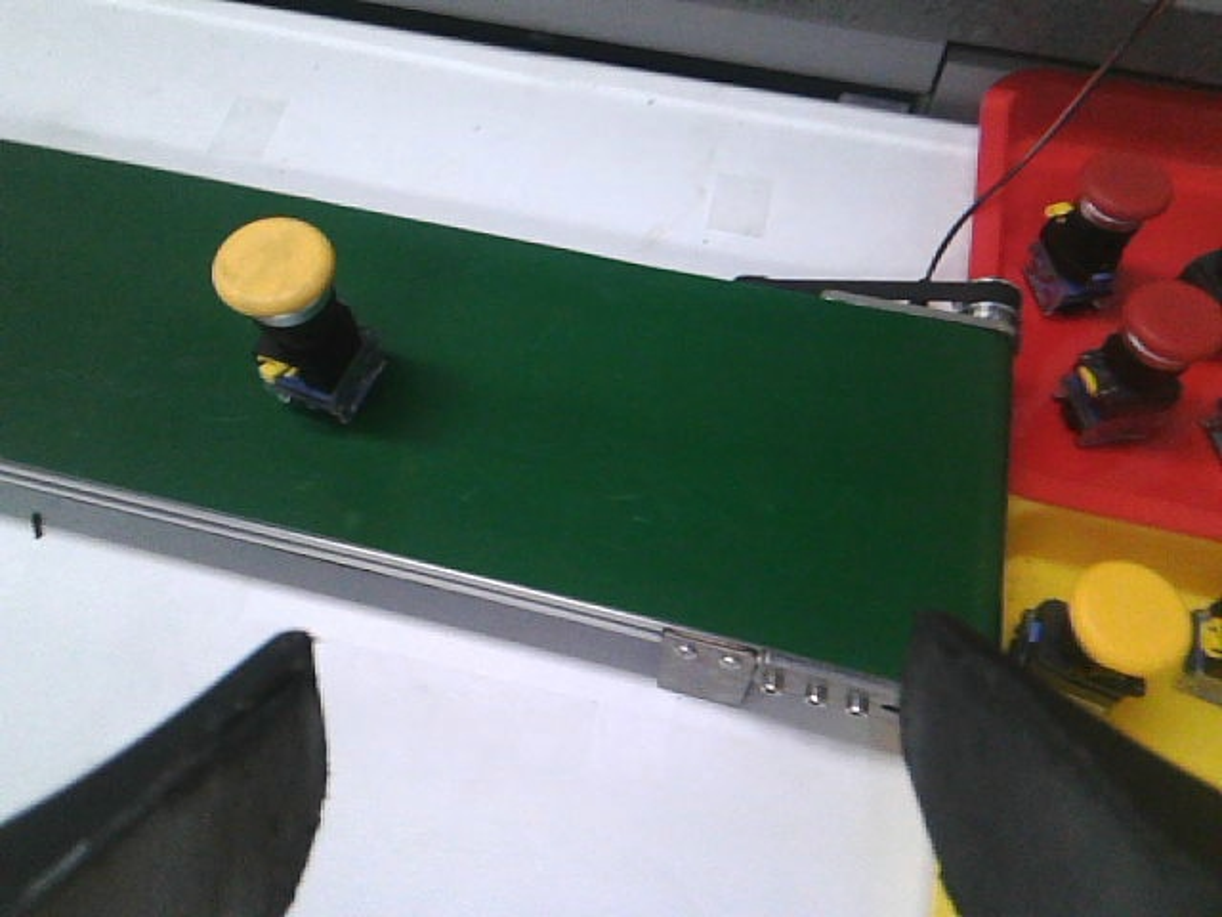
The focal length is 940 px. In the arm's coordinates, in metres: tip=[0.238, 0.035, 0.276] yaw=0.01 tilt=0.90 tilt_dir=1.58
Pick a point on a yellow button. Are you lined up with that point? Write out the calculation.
Yellow button: at (1131, 619)
Where the gripper would land, going straight down: (634, 902)
Gap right in the image ≈ 0.163 m
Gap up in the image ≈ 0.073 m
Image right, in the arm's axes = (cos(yaw), sin(yaw)) = (cos(0.01), sin(0.01)) = (1.000, 0.010)
Image up, in the arm's axes = (-sin(yaw), cos(yaw)) = (-0.010, 1.000)
Move = gap right · image right + gap up · image up = 0.163 · (1.000, 0.010) + 0.073 · (-0.010, 1.000) = (0.162, 0.075) m
Goal = tip + move = (0.238, 0.035) + (0.162, 0.075) = (0.400, 0.110) m
Distance to move = √(0.162² + 0.075²) = 0.179 m
Lined up (within 0.02 m)? 0.179 ≥ 0.02, so no
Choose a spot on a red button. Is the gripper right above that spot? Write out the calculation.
Red button: at (1127, 186)
Where the gripper would land, going straight down: (634, 902)
Gap right in the image ≈ 0.214 m
Gap up in the image ≈ 0.260 m
Image right, in the arm's axes = (cos(yaw), sin(yaw)) = (cos(0.01), sin(0.01)) = (1.000, 0.010)
Image up, in the arm's axes = (-sin(yaw), cos(yaw)) = (-0.010, 1.000)
Move = gap right · image right + gap up · image up = 0.214 · (1.000, 0.010) + 0.260 · (-0.010, 1.000) = (0.211, 0.262) m
Goal = tip + move = (0.238, 0.035) + (0.211, 0.262) = (0.449, 0.297) m
Distance to move = √(0.211² + 0.262²) = 0.336 m
Lined up (within 0.02 m)? 0.336 ≥ 0.02, so no
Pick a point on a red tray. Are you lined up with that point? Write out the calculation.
Red tray: at (1165, 482)
Where the gripper would land, going straight down: (634, 902)
Gap right in the image ≈ 0.235 m
Gap up in the image ≈ 0.161 m
Image right, in the arm's axes = (cos(yaw), sin(yaw)) = (cos(0.01), sin(0.01)) = (1.000, 0.010)
Image up, in the arm's axes = (-sin(yaw), cos(yaw)) = (-0.010, 1.000)
Move = gap right · image right + gap up · image up = 0.235 · (1.000, 0.010) + 0.161 · (-0.010, 1.000) = (0.233, 0.163) m
Goal = tip + move = (0.238, 0.035) + (0.233, 0.163) = (0.471, 0.198) m
Distance to move = √(0.233² + 0.163²) = 0.284 m
Lined up (within 0.02 m)? 0.284 ≥ 0.02, so no
